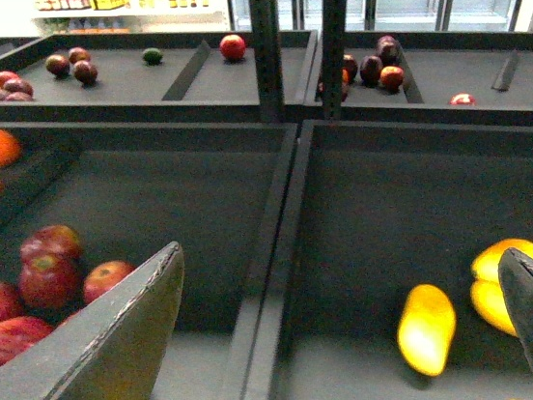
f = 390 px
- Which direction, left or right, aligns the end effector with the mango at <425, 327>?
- Right.
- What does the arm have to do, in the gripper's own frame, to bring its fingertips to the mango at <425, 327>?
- Right 12.8 cm; down 31.4 cm; forward 22.4 cm.
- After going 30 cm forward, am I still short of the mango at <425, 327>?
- No.
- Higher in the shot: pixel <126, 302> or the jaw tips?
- The jaw tips.
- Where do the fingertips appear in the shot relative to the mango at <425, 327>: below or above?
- Above.
